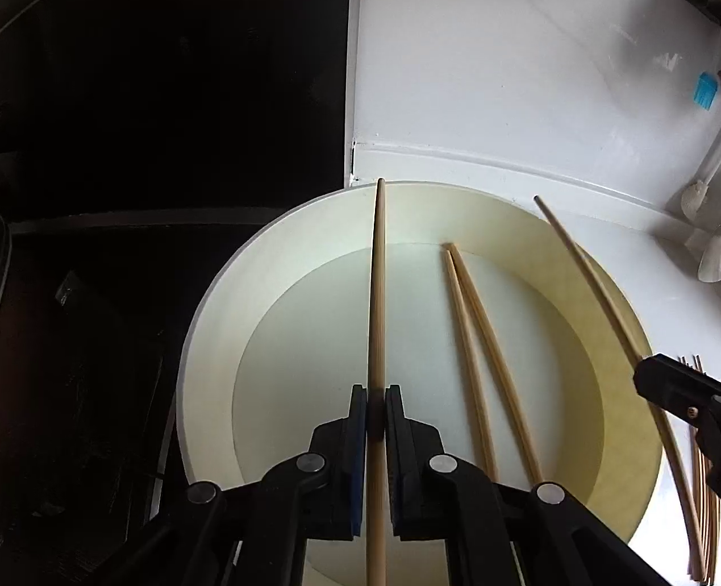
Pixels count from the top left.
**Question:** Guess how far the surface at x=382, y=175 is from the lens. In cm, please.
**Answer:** 37.1

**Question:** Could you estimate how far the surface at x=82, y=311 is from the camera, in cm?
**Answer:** 20.5

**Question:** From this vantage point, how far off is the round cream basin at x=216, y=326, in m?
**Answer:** 0.187

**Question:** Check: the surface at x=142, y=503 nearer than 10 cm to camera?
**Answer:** nope

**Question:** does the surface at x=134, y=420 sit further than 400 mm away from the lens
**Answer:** nope

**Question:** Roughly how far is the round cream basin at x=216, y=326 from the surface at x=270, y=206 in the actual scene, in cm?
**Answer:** 16.9

